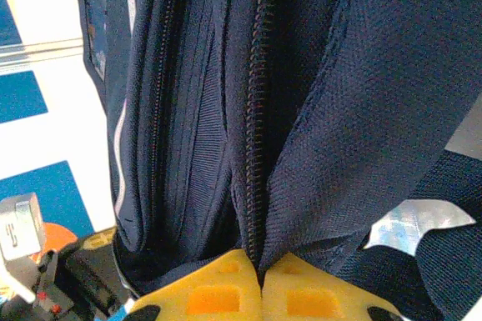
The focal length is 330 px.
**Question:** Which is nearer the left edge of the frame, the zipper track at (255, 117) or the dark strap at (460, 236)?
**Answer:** the zipper track

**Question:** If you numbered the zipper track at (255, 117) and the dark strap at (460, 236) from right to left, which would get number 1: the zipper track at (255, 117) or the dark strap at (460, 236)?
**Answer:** the dark strap

